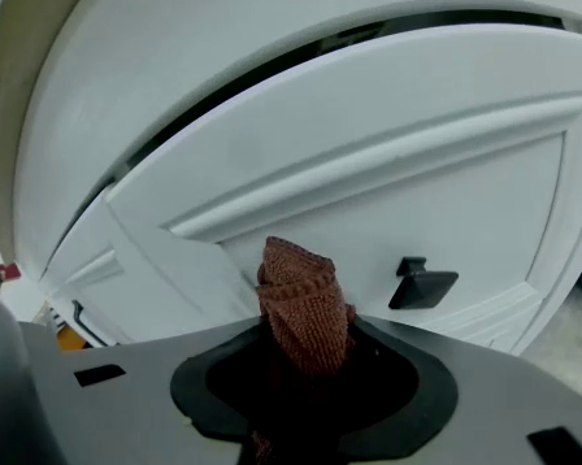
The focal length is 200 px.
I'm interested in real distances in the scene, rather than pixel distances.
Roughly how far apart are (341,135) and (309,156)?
0.01 meters

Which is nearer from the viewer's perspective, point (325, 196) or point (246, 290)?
point (325, 196)

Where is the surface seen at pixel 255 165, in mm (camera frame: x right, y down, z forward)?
(-13, -24, 69)

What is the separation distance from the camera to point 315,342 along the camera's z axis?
0.247ft

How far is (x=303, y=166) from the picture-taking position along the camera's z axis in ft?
0.22

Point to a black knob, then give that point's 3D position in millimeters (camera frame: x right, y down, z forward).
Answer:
(418, 281), at (62, 25, 84)

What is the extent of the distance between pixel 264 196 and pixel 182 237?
2.02 inches

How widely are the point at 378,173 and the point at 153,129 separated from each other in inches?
3.59

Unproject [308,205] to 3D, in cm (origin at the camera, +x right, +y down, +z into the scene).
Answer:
(0.7, -1.0, 7.6)

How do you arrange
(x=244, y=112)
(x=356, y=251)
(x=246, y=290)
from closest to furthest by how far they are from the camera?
(x=244, y=112), (x=356, y=251), (x=246, y=290)

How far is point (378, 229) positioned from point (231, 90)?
3.13 inches

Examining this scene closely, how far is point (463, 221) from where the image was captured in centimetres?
7.0

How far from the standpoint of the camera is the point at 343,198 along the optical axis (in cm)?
7.2

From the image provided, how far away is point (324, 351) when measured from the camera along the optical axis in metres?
0.08

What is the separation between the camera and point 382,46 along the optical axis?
0.04 meters

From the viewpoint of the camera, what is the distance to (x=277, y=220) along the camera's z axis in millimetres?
81

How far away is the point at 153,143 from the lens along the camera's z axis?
2.92 inches

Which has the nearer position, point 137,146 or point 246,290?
point 137,146
